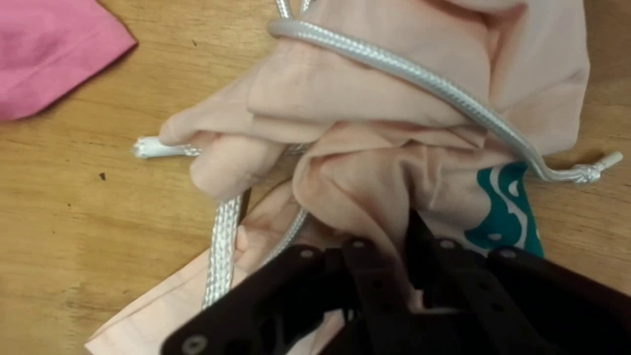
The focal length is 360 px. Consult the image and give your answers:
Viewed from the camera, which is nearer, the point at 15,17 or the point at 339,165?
the point at 339,165

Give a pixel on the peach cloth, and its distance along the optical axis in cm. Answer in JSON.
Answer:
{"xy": [374, 182], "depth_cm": 14.5}

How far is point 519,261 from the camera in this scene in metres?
0.12

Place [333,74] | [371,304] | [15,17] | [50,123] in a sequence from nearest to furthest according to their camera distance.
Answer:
[371,304] → [333,74] → [15,17] → [50,123]

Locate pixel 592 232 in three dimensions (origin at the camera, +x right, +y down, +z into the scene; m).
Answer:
(0.166, 0.032, 0.218)

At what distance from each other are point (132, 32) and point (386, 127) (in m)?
0.16

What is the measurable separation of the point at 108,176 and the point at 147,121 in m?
0.04

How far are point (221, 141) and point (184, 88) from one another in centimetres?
7.0

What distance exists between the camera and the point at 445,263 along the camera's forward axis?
4.52 inches

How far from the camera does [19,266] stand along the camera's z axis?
225 millimetres

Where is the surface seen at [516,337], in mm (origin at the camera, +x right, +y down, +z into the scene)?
(42, 33, 76)

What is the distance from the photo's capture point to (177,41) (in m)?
0.20

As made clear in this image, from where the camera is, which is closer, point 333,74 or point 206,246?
point 333,74

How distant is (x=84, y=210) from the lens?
0.22 m

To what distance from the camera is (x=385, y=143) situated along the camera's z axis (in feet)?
0.49

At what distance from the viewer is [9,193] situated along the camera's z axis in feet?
0.72

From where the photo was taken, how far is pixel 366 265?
0.361 feet
